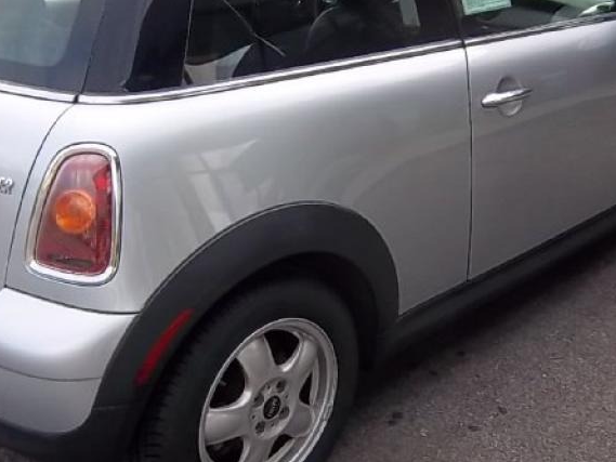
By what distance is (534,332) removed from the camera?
10.9 ft

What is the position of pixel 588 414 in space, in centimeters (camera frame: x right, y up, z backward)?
(87, -57, -284)

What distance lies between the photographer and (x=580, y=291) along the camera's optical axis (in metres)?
3.61

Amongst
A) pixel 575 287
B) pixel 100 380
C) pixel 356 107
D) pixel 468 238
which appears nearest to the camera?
pixel 100 380

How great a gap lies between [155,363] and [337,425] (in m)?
0.74

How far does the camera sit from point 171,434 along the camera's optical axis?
2.09 metres

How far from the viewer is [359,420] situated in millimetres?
2820

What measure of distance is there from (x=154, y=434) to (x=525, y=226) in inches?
59.3

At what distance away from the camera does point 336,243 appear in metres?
2.28

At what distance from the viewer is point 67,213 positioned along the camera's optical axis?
6.28 feet

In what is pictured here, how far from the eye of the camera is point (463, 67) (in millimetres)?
2613

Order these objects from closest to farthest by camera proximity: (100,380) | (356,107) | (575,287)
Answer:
1. (100,380)
2. (356,107)
3. (575,287)

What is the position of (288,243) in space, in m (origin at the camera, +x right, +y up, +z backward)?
(-0.05, -0.03, -2.14)

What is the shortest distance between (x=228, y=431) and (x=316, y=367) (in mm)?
322

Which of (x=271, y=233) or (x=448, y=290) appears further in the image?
(x=448, y=290)

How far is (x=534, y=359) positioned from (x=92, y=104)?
1880 millimetres

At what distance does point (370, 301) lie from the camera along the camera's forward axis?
8.19ft

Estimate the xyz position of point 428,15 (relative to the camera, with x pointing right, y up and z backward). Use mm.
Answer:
(352, 631, -2590)

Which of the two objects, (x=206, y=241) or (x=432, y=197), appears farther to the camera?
(x=432, y=197)

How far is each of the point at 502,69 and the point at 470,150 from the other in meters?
0.29

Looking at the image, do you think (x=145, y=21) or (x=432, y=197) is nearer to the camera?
(x=145, y=21)

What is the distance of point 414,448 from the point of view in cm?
269

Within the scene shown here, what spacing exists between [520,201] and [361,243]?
31.8 inches
